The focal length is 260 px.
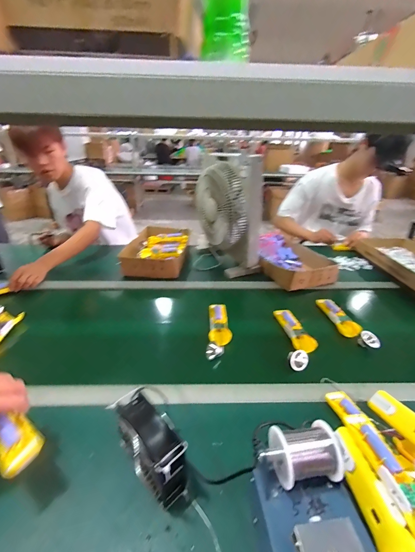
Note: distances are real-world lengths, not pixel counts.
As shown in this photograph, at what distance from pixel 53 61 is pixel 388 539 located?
69.2 centimetres

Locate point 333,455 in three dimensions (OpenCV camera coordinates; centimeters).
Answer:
(15.6, 22.3, 32.2)

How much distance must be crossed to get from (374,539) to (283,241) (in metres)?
0.992

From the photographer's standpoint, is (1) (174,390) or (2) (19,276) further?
(2) (19,276)

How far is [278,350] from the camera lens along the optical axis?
662 mm

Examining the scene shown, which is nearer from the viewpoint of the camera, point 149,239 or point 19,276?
point 19,276

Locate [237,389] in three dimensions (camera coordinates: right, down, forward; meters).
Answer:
(0.064, 0.238, 0.543)

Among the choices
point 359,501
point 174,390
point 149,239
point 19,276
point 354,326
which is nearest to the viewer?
point 359,501

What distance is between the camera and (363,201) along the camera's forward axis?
133.7 cm

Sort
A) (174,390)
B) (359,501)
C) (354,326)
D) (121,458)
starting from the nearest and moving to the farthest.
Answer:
(359,501) < (121,458) < (174,390) < (354,326)

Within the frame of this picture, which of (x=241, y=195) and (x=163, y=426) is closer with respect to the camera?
(x=163, y=426)

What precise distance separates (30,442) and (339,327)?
0.697 meters

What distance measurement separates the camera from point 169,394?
524mm

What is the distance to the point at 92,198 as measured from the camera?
110.2 centimetres

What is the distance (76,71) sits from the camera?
0.306 meters

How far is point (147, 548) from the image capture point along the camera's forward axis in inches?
12.98

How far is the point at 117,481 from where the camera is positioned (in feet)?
1.285

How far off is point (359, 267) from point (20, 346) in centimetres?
118.5

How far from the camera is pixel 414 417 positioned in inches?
16.38

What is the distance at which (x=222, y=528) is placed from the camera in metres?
0.354

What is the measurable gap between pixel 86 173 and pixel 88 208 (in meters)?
0.153

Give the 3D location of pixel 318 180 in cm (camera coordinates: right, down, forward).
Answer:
(56.7, -49.2, 133.2)

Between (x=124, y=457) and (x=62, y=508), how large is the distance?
95 mm
